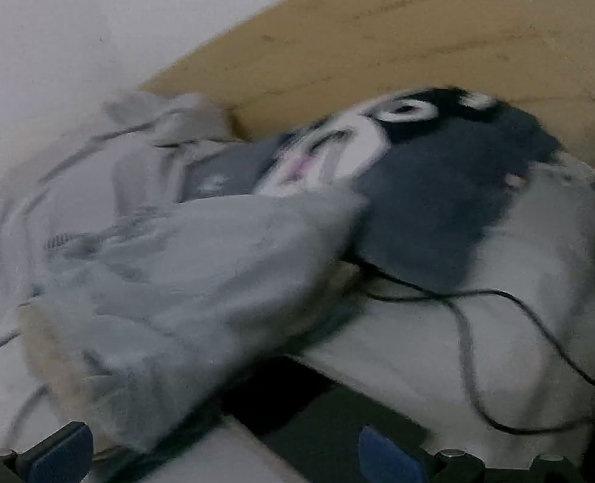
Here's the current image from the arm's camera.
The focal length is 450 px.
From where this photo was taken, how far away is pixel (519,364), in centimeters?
It's 30.0 centimeters away.
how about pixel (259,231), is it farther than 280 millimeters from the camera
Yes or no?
Yes
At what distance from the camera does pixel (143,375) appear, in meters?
Maybe 0.276 meters.
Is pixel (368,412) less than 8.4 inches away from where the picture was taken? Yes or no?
No
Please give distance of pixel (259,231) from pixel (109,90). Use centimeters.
137.1 centimeters
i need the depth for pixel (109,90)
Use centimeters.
150.4 centimeters, roughly.
